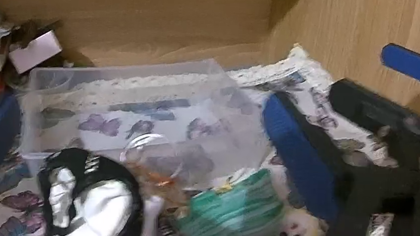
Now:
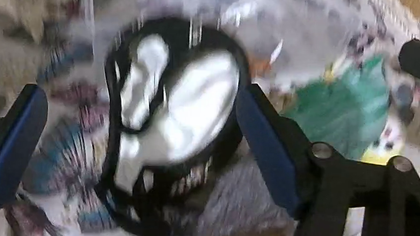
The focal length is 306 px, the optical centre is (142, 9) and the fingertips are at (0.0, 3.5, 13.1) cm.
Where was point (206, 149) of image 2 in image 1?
out of view
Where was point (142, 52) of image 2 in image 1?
[59, 177]
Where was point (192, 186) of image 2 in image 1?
out of view
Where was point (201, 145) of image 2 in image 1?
out of view
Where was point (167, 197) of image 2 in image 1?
out of view
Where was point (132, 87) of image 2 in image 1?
[60, 199]
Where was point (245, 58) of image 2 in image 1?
[135, 182]
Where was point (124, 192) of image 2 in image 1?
out of view
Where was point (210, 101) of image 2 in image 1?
[111, 213]
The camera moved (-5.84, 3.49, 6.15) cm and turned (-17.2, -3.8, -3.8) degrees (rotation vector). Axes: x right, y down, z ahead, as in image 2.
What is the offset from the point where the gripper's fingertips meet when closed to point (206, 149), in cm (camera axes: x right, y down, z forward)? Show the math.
Same point in image 1: out of view, so can't triangulate
Estimated depth ~ 15.4 cm
Right of the camera ~ 3.6 cm
Down from the camera ~ 7.8 cm
From the fingertips = (right, down, depth) - fingertips = (3.6, 7.8, 15.4) - (0.0, 3.5, 13.1) = (3.6, 4.3, 2.3) cm
Would the fingertips close on that exact spot? no
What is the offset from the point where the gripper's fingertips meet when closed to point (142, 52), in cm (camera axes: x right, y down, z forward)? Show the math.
Same point in image 1: (59, 177)
Lens distortion: too large to triangulate
Estimated depth ~ 19.0 cm
Right of the camera = (x - centre x) * depth / focal length = (142 - 142) * 19.0 / 306 = 0.0 cm
Down from the camera = (y - centre y) * depth / focal length = (52 - 9) * 19.0 / 306 = 2.7 cm
From the fingertips = (right, down, depth) - fingertips = (0.0, 2.7, 19.0) - (0.0, 3.5, 13.1) = (0.0, -0.8, 5.9) cm
Would the fingertips close on that exact spot? no
